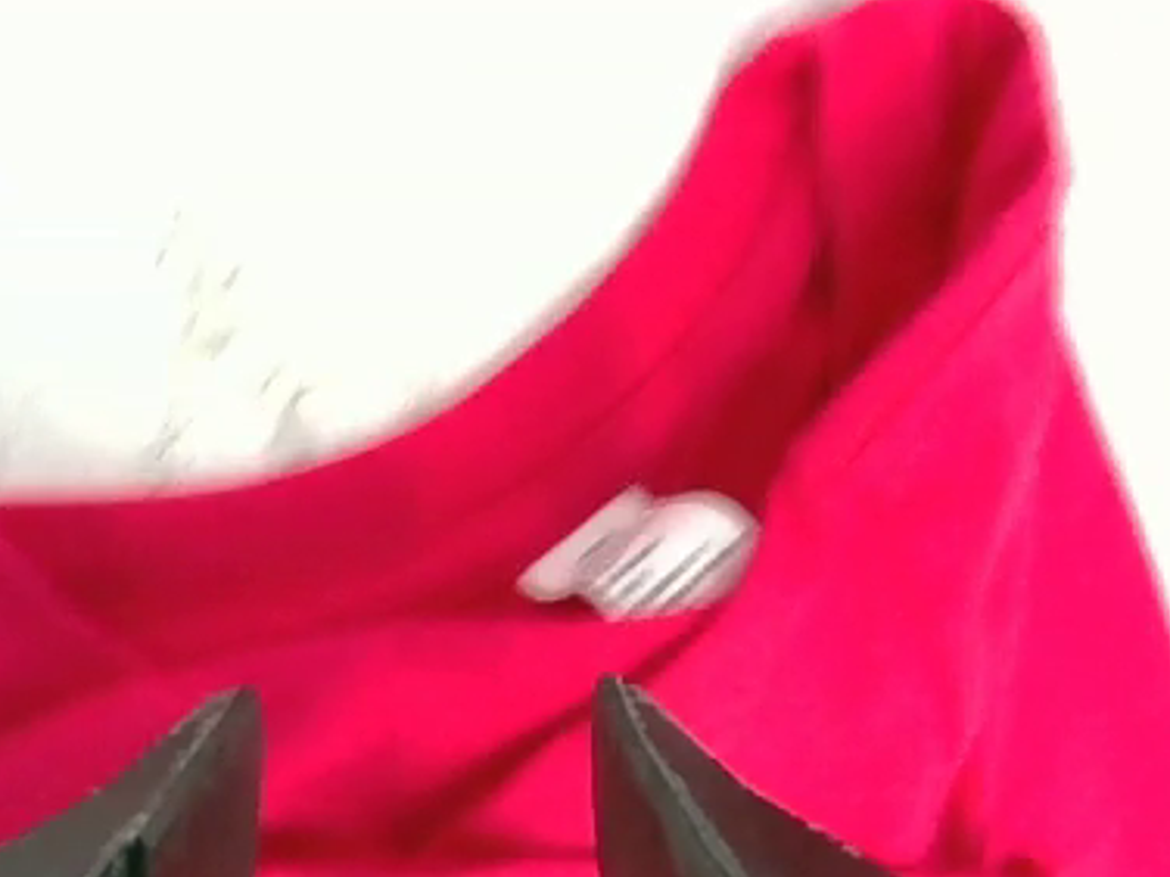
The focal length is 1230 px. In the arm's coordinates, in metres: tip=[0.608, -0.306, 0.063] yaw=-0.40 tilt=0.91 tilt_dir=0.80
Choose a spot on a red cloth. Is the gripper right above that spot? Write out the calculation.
Red cloth: at (938, 670)
Spot straight below the gripper: (348, 688)
Offset right in the picture: about 0.088 m
Offset up in the picture: about -0.001 m
Picture right, in the arm's axes = (cos(yaw), sin(yaw)) = (cos(-0.40), sin(-0.40)) = (0.921, -0.389)
Picture up, in the arm's axes = (-sin(yaw), cos(yaw)) = (0.389, 0.921)
Move = offset right * picture right + offset up * picture up = 0.088 * (0.921, -0.389) + (-0.001) * (0.389, 0.921) = (0.081, -0.035) m
Goal = tip + move = (0.608, -0.306) + (0.081, -0.035) = (0.689, -0.341) m
Distance to move = sqrt(0.081^2 + (-0.035)^2) = 0.088 m
Lined up (within 0.02 m)? 0.088 >= 0.02, so no
